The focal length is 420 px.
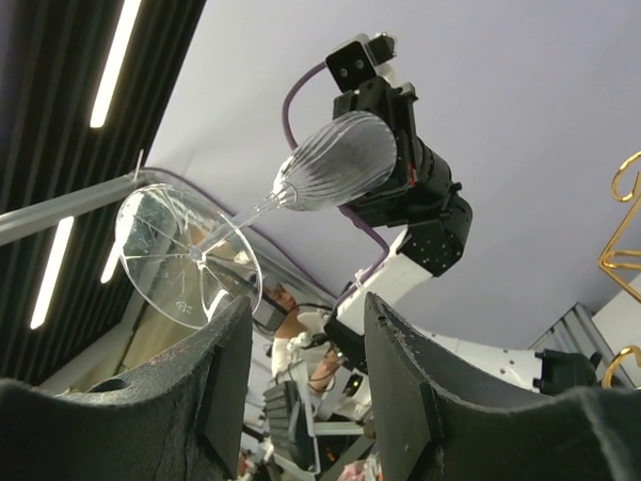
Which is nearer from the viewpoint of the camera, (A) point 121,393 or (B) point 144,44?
(A) point 121,393

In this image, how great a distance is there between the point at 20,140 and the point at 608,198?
2405 millimetres

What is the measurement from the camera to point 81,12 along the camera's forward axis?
197.2 centimetres

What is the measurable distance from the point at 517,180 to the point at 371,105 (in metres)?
0.531

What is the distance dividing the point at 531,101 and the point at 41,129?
228.9 cm

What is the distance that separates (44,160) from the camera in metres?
2.255

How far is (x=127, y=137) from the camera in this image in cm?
285.4

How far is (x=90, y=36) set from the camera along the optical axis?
6.848ft

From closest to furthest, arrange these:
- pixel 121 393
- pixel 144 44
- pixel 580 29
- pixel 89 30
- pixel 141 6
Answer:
pixel 121 393 < pixel 580 29 < pixel 89 30 < pixel 141 6 < pixel 144 44

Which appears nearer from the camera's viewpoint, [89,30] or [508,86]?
[508,86]

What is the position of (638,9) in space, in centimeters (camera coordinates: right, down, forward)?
(48.5, -35.3, 63.7)

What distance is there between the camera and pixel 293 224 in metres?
0.910

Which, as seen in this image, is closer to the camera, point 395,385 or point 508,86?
point 395,385

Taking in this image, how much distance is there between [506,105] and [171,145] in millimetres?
678

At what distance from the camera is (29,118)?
201.7 centimetres

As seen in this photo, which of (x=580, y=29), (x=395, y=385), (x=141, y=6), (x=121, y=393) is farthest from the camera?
(x=141, y=6)

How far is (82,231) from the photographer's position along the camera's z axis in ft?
9.932

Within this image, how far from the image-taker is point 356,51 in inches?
14.98

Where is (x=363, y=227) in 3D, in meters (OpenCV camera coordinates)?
(0.049, -0.015, 0.482)

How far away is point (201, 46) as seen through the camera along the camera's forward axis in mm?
821

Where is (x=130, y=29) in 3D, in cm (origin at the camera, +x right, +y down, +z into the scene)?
(-104.9, -116.6, 230.8)

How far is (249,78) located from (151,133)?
2590 millimetres

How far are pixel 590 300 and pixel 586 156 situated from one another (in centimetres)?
28.6
